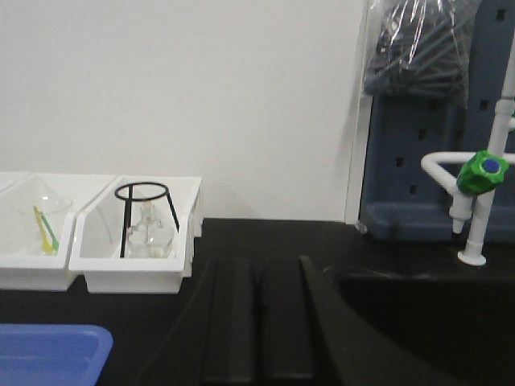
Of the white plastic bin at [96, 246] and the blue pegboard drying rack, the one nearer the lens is the white plastic bin.
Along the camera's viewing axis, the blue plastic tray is 45.6 cm out.
